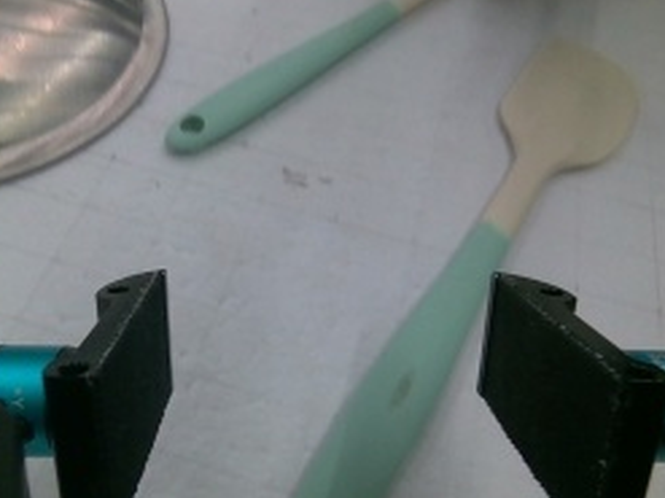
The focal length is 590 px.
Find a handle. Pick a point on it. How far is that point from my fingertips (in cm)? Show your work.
Where the fingertips would meet: at (321, 325), depth: about 11.4 cm
Handle: at (370, 442), depth: about 14.0 cm
Forward = object depth - fingertip depth = 14.0 - 11.4 = 2.6 cm
Right of the fingertips: about 1.4 cm
Down from the fingertips: about 3.0 cm
Total distance = sqrt(forward^2 + right^2 + down^2) = sqrt(2.6^2 + 1.4^2 + 3.0^2) = 4.2 cm
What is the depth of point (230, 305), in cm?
15.7
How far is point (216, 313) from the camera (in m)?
0.156
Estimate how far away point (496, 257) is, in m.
0.172
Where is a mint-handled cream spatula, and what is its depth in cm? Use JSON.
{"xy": [566, 109], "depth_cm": 20.8}
